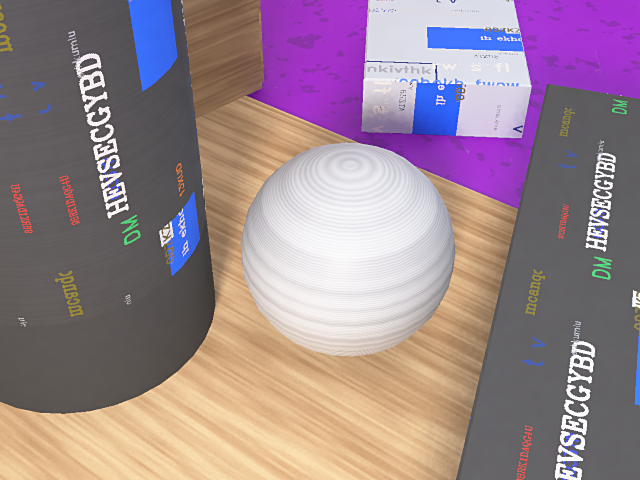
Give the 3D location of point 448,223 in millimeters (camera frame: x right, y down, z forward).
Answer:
(39, -5, 259)

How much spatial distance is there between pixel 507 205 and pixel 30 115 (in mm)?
201

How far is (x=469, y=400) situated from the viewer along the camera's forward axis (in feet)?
0.882

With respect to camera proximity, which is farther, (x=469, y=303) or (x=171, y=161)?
(x=469, y=303)

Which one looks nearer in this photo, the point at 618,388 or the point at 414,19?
the point at 618,388

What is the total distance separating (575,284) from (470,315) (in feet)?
0.225

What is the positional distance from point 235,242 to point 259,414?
0.079 meters

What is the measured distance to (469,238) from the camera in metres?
0.324

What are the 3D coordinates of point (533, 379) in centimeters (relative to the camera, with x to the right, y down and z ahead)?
(5.1, 3.3, 20.7)

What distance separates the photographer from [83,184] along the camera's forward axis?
211 mm

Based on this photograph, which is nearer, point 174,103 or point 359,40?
point 174,103

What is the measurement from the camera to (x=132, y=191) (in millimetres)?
223

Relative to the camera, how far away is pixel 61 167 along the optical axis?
8.09 inches

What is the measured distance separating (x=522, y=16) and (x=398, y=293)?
10.47 inches

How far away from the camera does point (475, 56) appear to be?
0.373 m

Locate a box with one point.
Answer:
(445, 69)

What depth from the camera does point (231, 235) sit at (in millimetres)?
325

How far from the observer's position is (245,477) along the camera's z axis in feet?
0.815
